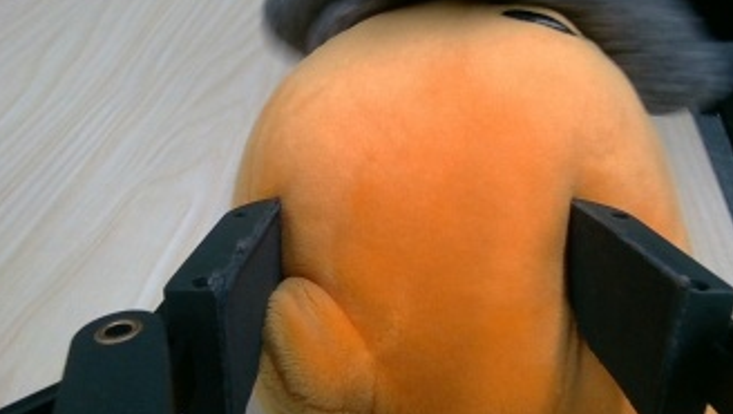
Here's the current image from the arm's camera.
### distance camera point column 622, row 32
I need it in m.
~0.138 m

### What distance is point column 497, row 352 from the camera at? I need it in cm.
~8.8 cm

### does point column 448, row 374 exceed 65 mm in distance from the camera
Yes

